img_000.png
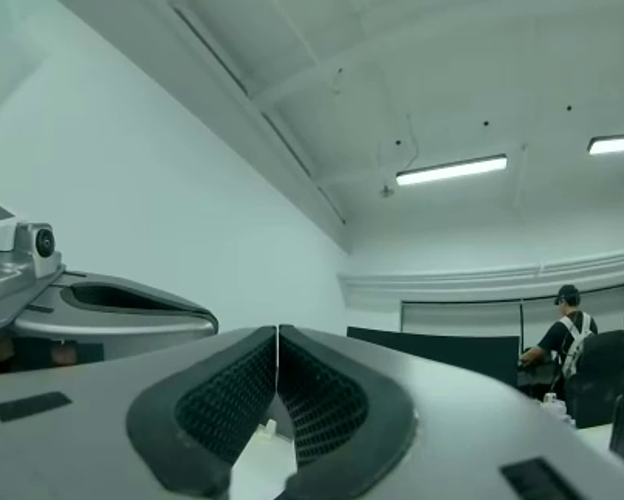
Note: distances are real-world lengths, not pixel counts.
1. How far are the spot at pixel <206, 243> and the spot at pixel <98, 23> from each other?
7.2 feet.
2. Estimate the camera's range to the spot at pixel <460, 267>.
10.1 feet.
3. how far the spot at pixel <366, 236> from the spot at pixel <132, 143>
11.4 feet.
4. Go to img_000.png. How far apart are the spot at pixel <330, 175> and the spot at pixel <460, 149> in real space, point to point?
5.7 feet.
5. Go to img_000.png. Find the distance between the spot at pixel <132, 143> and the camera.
3.6 feet.
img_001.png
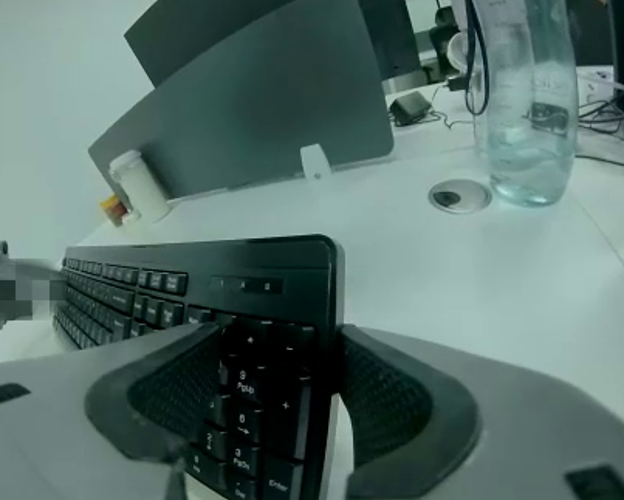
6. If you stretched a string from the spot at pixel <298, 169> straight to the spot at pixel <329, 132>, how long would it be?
0.3 feet.
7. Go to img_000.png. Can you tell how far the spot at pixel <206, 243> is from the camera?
5.3 feet.
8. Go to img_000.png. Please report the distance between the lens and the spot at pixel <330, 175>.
10.4 feet.
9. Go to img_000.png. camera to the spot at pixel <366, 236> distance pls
12.8 feet.
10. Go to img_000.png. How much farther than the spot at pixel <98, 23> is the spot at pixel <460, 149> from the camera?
5.4 feet.
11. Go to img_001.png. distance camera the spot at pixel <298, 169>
1.2 feet.
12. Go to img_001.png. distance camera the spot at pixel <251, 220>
1.1 feet.
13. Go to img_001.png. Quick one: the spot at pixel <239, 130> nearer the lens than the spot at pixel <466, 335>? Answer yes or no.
No.
